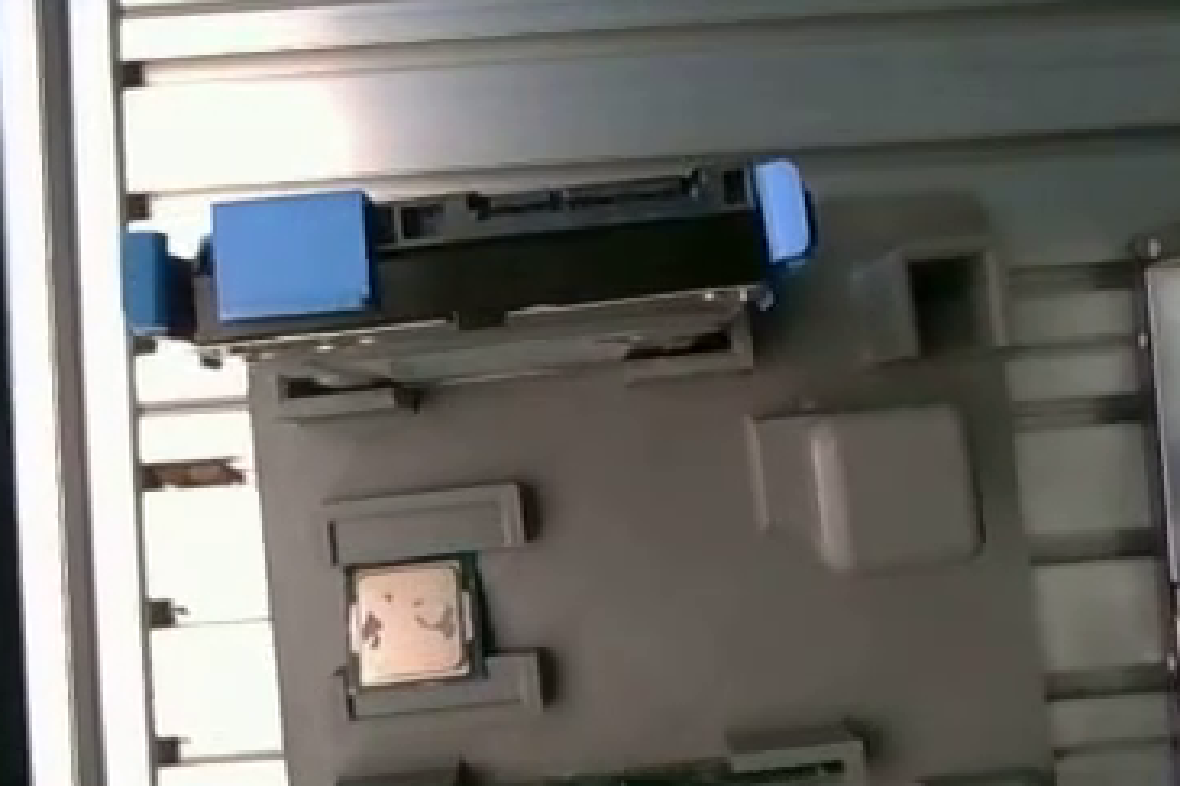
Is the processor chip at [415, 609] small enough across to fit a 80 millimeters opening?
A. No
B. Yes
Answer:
B
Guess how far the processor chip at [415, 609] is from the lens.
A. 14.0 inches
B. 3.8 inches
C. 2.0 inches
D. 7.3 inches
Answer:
A
